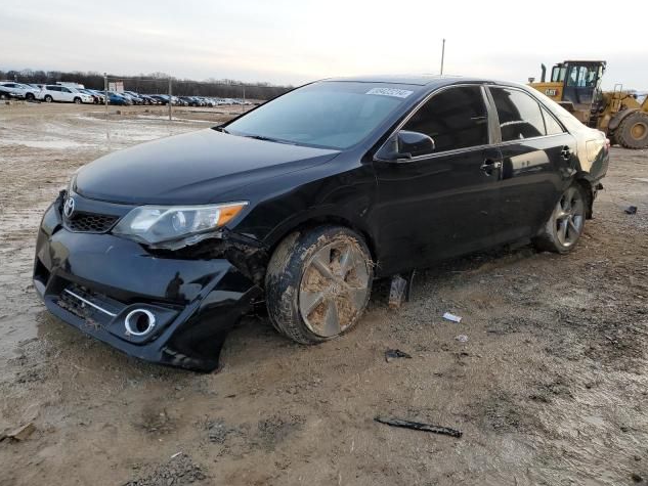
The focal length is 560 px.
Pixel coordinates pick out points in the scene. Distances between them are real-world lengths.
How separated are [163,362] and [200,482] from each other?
647 millimetres

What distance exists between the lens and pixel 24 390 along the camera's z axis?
275cm

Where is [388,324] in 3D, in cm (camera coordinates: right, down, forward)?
(43, 55, 371)

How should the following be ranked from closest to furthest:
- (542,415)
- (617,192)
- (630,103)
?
(542,415), (617,192), (630,103)

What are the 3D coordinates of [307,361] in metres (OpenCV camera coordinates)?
(-0.09, 0.68, 3.18)

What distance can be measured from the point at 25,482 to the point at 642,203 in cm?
880

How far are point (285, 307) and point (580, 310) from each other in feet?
7.71

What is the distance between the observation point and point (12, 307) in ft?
12.0

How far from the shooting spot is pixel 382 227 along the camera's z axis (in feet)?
11.6

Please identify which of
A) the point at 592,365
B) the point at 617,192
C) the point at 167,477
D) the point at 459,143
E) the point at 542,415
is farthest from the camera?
the point at 617,192

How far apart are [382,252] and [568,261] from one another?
255 cm

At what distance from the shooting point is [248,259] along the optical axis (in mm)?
2904

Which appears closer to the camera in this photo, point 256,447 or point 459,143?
point 256,447

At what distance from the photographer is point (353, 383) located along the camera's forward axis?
2975mm

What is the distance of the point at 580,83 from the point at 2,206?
60.4 ft

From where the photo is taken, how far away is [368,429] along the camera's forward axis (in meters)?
2.58

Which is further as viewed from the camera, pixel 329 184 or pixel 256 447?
pixel 329 184

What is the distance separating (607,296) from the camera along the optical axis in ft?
14.5

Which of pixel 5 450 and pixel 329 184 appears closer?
pixel 5 450

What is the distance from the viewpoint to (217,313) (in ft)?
9.15

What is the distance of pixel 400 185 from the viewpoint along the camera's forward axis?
3.59 metres

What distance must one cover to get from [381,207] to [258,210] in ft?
3.04

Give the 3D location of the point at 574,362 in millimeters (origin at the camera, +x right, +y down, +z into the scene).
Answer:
(1488, 711, 3303)
